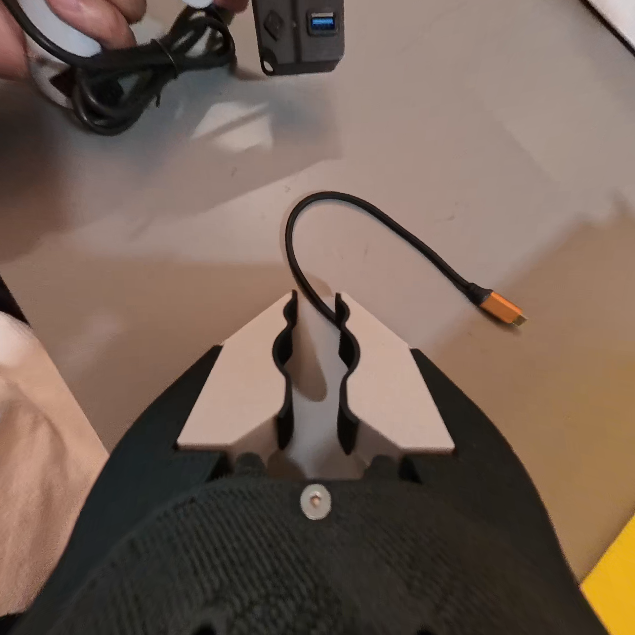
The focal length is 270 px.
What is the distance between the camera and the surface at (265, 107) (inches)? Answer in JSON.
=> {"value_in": 7}
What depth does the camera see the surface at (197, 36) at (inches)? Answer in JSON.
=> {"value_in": 7}
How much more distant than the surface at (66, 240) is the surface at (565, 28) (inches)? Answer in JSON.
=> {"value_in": 3}
